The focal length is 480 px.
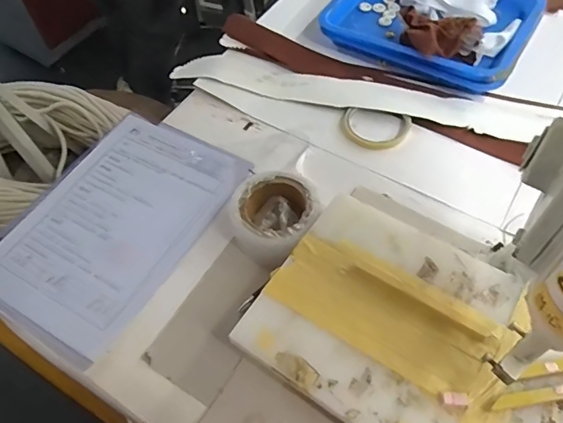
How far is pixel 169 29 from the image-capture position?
4.271ft

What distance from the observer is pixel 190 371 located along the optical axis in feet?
1.557

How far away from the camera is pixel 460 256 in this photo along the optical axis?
470 mm

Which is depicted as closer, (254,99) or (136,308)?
(136,308)

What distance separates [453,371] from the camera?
40.5cm

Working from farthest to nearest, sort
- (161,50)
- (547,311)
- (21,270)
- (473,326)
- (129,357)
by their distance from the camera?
(161,50)
(21,270)
(129,357)
(473,326)
(547,311)

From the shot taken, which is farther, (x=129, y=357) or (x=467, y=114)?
(x=467, y=114)

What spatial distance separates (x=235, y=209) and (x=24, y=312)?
0.826 ft

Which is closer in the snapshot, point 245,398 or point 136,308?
point 245,398

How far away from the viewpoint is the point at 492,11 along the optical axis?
2.325 ft

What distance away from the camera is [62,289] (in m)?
0.530

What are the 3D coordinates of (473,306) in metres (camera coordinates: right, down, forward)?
(0.177, 0.087, 0.442)

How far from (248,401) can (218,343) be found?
0.213ft

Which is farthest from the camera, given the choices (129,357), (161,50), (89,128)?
(161,50)

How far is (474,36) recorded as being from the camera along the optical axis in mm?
637

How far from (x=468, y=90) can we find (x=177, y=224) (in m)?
0.440

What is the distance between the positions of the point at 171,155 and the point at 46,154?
0.503m

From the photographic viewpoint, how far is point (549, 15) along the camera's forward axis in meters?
0.743

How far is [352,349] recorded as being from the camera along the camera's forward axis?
1.383ft

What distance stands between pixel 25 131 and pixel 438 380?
0.866 m

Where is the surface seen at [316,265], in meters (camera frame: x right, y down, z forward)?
(0.034, 0.053, 0.466)

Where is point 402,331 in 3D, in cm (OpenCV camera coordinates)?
(10.8, 10.8, 42.8)

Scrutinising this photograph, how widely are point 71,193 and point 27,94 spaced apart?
0.408m
